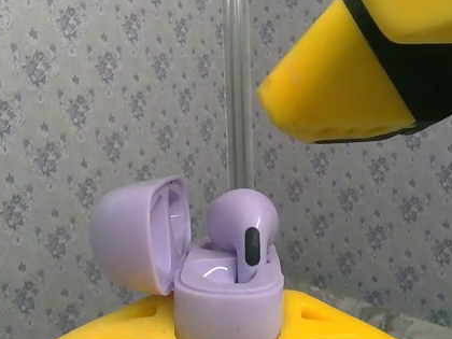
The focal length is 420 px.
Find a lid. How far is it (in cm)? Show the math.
Pixel: (140, 237)
Edge pixels: (133, 184), (149, 293)
Size in the image = sqrt((149 - 133)**2 + (293 - 184)**2) = 110 px
Actual size ~ 2.0 cm
Depth = focal length * actual size / size in the image = 420 * 2.0 / 110 = 7.6 cm
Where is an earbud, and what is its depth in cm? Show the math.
Pixel: (242, 215)
Edge pixels: (220, 248), (276, 212)
Size in the image = sqrt((276 - 220)**2 + (248 - 212)**2) = 67 px
Actual size ~ 1.3 cm
Depth = focal length * actual size / size in the image = 420 * 1.3 / 67 = 8.1 cm
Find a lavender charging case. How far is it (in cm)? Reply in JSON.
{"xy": [228, 322], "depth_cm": 6.8}
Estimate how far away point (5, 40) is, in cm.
56.2
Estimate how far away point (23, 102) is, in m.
0.58
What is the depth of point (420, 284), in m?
0.76
